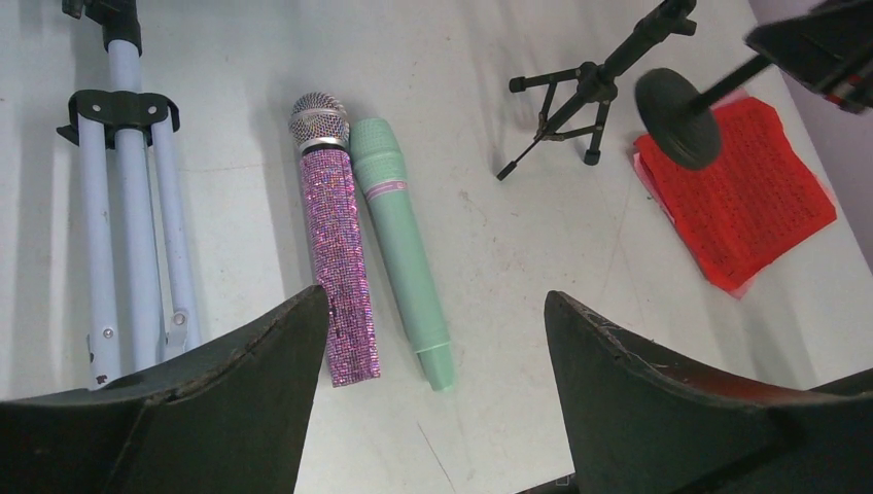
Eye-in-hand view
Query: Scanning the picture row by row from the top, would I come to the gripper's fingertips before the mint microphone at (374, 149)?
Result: No.
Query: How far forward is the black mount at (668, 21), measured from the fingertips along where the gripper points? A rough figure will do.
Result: 24 cm.
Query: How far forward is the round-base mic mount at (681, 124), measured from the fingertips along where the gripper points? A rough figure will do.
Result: 28 cm.
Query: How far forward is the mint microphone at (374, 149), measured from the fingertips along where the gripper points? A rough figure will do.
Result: 22 cm.
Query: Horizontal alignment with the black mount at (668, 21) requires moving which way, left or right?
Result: Right.
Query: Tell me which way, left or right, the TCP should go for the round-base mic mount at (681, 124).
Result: Right.
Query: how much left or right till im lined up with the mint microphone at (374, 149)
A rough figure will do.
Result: 5 cm left.
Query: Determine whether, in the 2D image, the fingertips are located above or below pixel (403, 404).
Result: Above.
